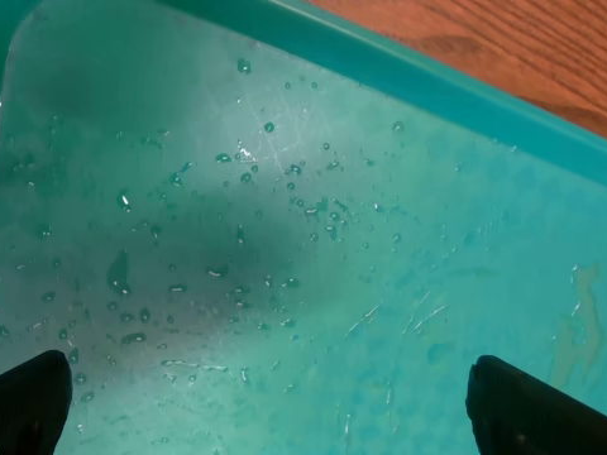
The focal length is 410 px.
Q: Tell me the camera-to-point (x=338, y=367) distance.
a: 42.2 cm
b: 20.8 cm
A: b: 20.8 cm
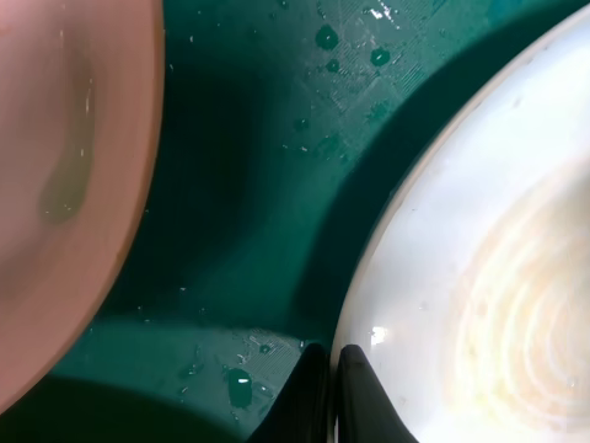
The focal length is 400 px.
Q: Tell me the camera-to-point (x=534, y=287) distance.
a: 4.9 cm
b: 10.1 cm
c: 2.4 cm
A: b: 10.1 cm
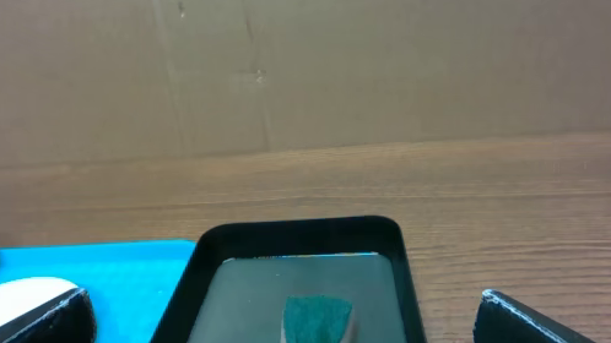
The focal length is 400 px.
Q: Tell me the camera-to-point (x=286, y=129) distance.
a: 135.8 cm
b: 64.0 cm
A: b: 64.0 cm
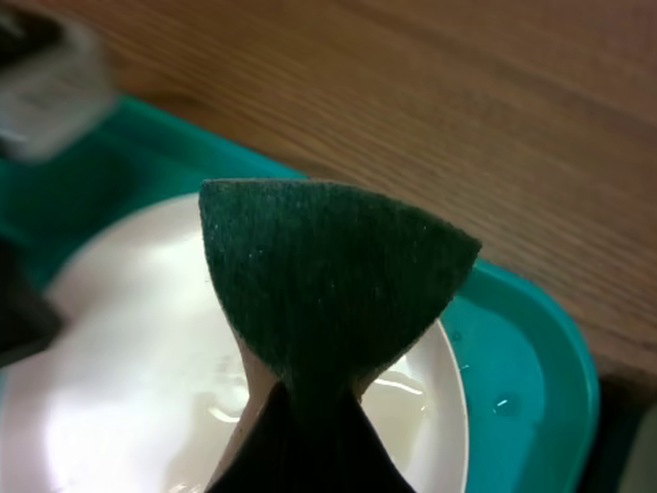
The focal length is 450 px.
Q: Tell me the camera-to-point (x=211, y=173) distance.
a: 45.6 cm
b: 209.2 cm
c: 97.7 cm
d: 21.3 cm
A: d: 21.3 cm
